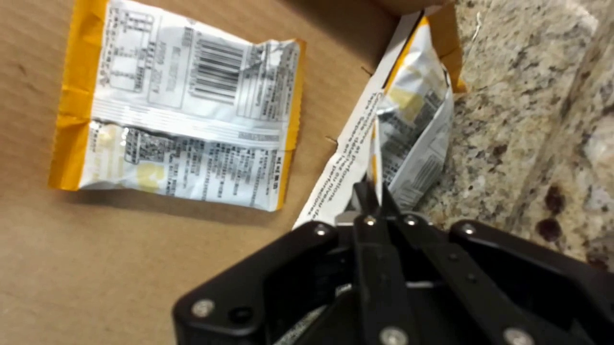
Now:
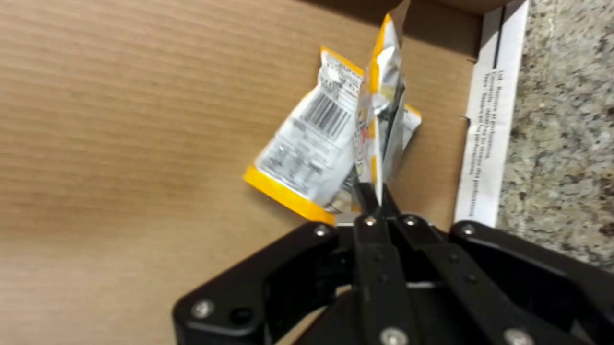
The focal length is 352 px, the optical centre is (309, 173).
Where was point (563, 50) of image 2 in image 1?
[480, 58]
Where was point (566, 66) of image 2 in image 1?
[475, 80]
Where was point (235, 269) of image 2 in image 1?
on the gripper
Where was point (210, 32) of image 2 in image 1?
out of view
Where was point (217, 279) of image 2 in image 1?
on the gripper
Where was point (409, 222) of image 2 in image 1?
on the gripper
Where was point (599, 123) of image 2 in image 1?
[482, 163]
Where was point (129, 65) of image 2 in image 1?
out of view
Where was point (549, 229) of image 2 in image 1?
hidden
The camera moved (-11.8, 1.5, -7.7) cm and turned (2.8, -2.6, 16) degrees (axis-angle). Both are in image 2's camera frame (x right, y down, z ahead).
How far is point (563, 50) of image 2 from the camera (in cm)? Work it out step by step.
Match in image 1: (480, 58)
Lens distortion: small
Without the rotation = (480, 58) rotated by (-2.8, 2.6, -16) degrees = (460, 30)
Parallax in x = 460 - 563 = -103 px
Pixels from centre = 460 - 309 = 151 px
Depth = (focal length * move right - pixels from centre * move ahead) / parallax = (352 * (-11.8) - 151 * (-7.7)) / (-103) = (-4153.6 - (-1162.7)) / (-103) = -2990.9 / (-103) = 29.0 cm
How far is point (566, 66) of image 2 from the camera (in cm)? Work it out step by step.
Match in image 1: (475, 80)
Lens distortion: small
Without the rotation = (475, 80) rotated by (-2.8, 2.6, -16) degrees = (462, 52)
Parallax in x = 462 - 566 = -104 px
Pixels from centre = 462 - 309 = 153 px
Depth = (focal length * move right - pixels from centre * move ahead) / parallax = (352 * (-11.8) - 153 * (-7.7)) / (-104) = (-4153.6 - (-1178.1)) / (-104) = -2975.5 / (-104) = 28.6 cm
